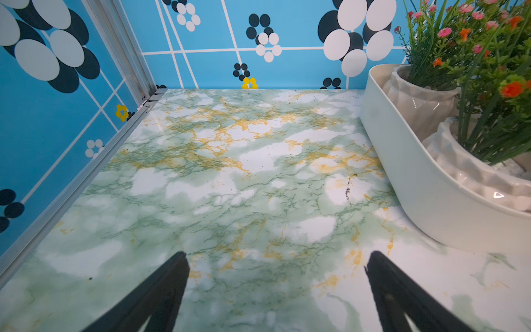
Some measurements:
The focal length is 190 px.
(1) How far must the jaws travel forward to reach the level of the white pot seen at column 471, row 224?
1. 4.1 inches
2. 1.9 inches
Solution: 2.
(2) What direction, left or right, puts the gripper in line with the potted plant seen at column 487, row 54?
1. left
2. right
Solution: 2.
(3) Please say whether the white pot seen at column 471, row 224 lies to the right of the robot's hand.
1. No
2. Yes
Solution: 2.
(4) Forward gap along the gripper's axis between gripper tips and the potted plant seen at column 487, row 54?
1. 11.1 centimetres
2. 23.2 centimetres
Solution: 1.
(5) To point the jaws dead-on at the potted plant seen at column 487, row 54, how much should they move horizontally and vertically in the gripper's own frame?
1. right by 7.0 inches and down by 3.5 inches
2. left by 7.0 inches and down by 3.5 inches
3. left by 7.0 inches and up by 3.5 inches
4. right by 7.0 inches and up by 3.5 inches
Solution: 4.
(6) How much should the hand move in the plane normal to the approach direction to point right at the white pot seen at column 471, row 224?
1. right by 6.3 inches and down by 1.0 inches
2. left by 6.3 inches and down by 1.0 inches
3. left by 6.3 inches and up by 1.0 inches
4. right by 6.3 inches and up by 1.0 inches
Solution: 1.
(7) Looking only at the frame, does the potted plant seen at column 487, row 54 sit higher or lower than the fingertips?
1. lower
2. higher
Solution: 2.
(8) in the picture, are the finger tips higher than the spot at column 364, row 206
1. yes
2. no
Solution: 2.
